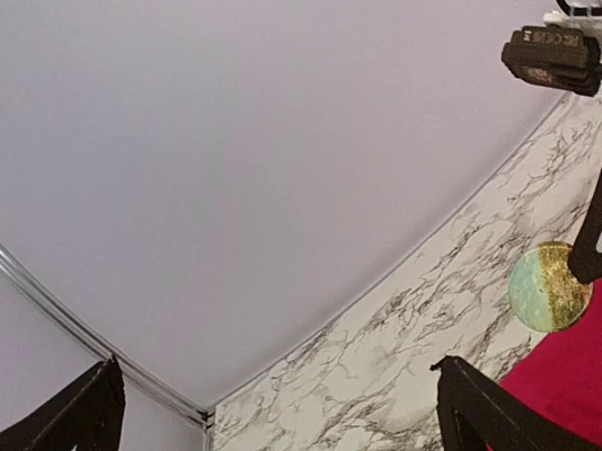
Operator: For 'the gripper does not have the disc on its ___ side' to be inaccurate in the camera view, which word goes in the blank, left or right?
Options: left | right
Robot: right
Operator: Would a leftward sideways sweep of the gripper, in the camera's view, be the direction that could clip the disc?
Options: yes | no
Robot: no
